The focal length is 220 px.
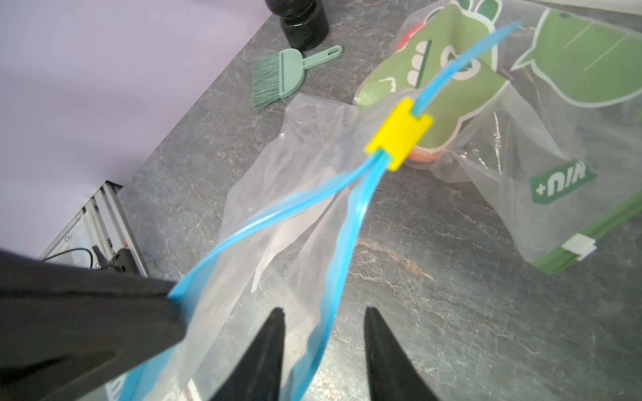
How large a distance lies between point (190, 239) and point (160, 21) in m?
0.417

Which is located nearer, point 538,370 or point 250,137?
point 538,370

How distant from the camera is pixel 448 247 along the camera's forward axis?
26.0cm

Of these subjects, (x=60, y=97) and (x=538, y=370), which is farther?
(x=60, y=97)

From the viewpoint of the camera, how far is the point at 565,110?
0.197 m

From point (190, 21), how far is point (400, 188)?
553mm

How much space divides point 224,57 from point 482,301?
67.2 centimetres

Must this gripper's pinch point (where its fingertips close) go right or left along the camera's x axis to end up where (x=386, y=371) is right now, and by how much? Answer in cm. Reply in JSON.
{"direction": "right", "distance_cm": 1.8}

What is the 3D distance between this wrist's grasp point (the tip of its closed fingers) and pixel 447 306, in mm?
207

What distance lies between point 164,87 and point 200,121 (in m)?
0.114

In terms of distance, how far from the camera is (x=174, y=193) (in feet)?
1.463

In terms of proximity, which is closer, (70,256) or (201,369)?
(201,369)

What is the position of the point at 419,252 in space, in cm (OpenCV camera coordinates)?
(11.5, 6.4, 26.7)

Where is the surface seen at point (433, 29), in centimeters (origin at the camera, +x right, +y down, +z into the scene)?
(12.5, -17.4, 25.3)

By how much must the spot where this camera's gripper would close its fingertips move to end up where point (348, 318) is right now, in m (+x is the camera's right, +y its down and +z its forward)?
(0.031, 0.086, 0.172)

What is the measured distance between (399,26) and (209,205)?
455 mm

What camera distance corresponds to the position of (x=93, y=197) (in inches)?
20.92

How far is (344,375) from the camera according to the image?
249 mm

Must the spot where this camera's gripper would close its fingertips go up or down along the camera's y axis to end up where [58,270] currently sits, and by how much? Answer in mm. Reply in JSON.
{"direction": "up", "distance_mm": 33}

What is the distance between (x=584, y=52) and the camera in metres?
0.199

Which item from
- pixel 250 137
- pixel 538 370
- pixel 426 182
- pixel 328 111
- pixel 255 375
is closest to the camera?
pixel 255 375

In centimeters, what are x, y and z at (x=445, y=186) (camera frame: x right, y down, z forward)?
(15.6, -1.0, 28.5)

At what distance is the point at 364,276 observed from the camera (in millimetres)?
278

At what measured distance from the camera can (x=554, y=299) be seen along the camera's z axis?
0.216 metres

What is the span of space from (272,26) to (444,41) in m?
0.449

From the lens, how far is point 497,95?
0.747 feet

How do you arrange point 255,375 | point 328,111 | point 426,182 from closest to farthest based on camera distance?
point 255,375 < point 426,182 < point 328,111
